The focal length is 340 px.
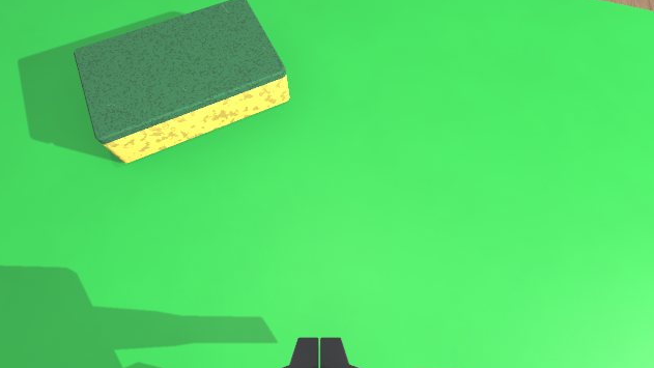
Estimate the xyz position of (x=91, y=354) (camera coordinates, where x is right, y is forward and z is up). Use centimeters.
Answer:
(-11.7, 17.0, -8.5)

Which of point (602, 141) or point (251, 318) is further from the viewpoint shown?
point (602, 141)

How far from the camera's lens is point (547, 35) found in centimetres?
26.1

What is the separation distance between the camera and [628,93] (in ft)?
0.786

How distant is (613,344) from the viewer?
0.174m

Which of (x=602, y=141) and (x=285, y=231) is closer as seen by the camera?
(x=285, y=231)

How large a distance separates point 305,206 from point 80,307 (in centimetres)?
12.9

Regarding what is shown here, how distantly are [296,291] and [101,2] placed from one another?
274 mm

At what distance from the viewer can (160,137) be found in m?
0.205

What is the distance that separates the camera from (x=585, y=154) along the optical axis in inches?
8.63

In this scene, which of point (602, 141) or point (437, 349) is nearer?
point (437, 349)

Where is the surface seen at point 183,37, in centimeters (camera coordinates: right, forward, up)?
(-9.0, 21.6, 9.2)

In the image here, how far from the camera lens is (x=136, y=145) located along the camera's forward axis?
0.202 m

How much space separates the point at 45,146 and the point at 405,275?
0.237 metres

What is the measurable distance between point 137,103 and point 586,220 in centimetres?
26.9

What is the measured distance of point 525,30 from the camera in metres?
0.263

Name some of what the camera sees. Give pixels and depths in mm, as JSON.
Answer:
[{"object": "sponge", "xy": [179, 79], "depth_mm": 203}]

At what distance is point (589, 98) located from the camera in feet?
0.779
